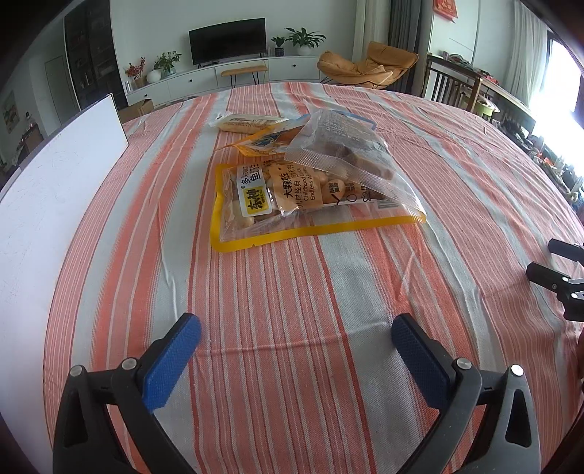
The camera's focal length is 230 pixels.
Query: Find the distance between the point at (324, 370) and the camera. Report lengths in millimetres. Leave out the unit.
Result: 100
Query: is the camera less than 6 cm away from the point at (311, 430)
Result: nope
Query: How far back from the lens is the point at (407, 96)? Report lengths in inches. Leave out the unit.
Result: 16.2
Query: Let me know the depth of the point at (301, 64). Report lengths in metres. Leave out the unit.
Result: 1.905
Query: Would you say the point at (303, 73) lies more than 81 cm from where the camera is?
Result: yep
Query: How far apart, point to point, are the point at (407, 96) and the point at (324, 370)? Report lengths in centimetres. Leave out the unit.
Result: 60.0
